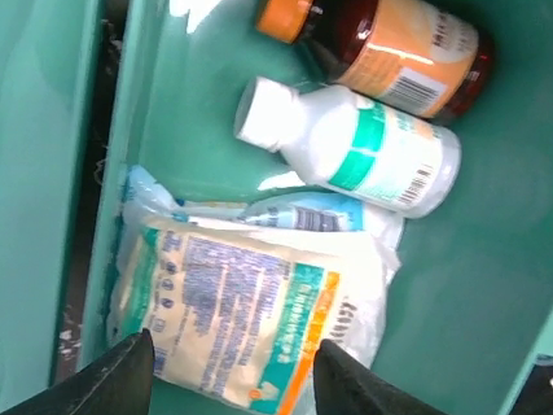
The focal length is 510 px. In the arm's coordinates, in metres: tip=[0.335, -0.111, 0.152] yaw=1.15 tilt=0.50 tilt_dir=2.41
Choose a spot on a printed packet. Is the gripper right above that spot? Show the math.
Printed packet: at (246, 318)
Going straight down, the gripper lands at: (205, 259)
Error right in the image ≈ 0.017 m
Error up in the image ≈ -0.026 m
Image right, in the arm's axes = (cos(yaw), sin(yaw)) = (cos(1.15), sin(1.15)) = (0.408, 0.913)
Image up, in the arm's axes = (-sin(yaw), cos(yaw)) = (-0.913, 0.408)
Move = error right · image right + error up · image up = 0.017 · (0.408, 0.913) + (-0.026) · (-0.913, 0.408) = (0.031, 0.005) m
New position = tip + move = (0.335, -0.111) + (0.031, 0.005) = (0.366, -0.106) m
Length of the move = √(0.031² + 0.005²) = 0.031 m
Lined up (within 0.02 m)? 0.031 ≥ 0.02, so no
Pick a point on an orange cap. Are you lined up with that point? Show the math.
Orange cap: at (286, 3)
Going straight down, the gripper lands at: (205, 259)
Error right in the image ≈ 0.036 m
Error up in the image ≈ 0.100 m
Image right, in the arm's axes = (cos(yaw), sin(yaw)) = (cos(1.15), sin(1.15)) = (0.408, 0.913)
Image up, in the arm's axes = (-sin(yaw), cos(yaw)) = (-0.913, 0.408)
Move = error right · image right + error up · image up = 0.036 · (0.408, 0.913) + 0.100 · (-0.913, 0.408) = (-0.077, 0.074) m
New position = tip + move = (0.335, -0.111) + (-0.077, 0.074) = (0.258, -0.037) m
Length of the move = √((-0.077)² + 0.074²) = 0.107 m
Lined up (within 0.02 m)? 0.107 ≥ 0.02, so no
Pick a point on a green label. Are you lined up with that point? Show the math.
Green label: at (360, 149)
Going straight down, the gripper lands at: (205, 259)
Error right in the image ≈ 0.069 m
Error up in the image ≈ 0.043 m
Image right, in the arm's axes = (cos(yaw), sin(yaw)) = (cos(1.15), sin(1.15)) = (0.408, 0.913)
Image up, in the arm's axes = (-sin(yaw), cos(yaw)) = (-0.913, 0.408)
Move = error right · image right + error up · image up = 0.069 · (0.408, 0.913) + 0.043 · (-0.913, 0.408) = (-0.011, 0.081) m
New position = tip + move = (0.335, -0.111) + (-0.011, 0.081) = (0.324, -0.030) m
Length of the move = √((-0.011)² + 0.081²) = 0.082 m
Lined up (within 0.02 m)? 0.082 ≥ 0.02, so no
